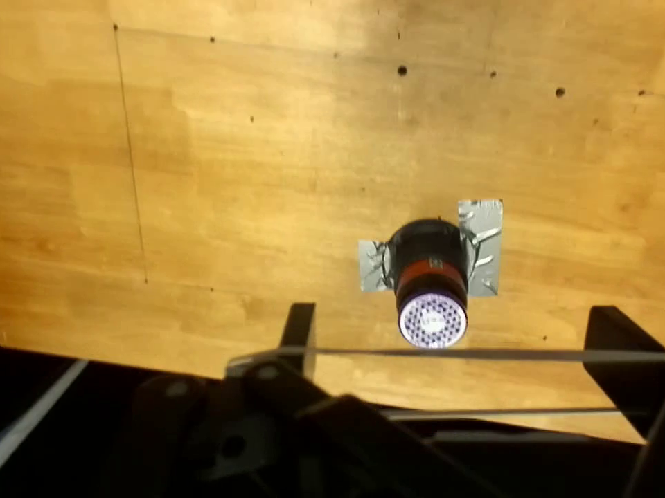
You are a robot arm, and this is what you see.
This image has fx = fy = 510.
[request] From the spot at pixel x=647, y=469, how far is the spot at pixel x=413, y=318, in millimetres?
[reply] 417 mm
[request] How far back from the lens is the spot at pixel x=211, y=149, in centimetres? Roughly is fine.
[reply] 59 cm
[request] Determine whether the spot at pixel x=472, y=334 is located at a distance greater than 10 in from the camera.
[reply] Yes
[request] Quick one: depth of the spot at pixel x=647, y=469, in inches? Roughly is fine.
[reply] 3 in
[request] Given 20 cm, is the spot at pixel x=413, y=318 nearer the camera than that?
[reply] No
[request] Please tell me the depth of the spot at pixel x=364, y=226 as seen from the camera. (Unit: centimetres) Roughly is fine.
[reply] 60 cm
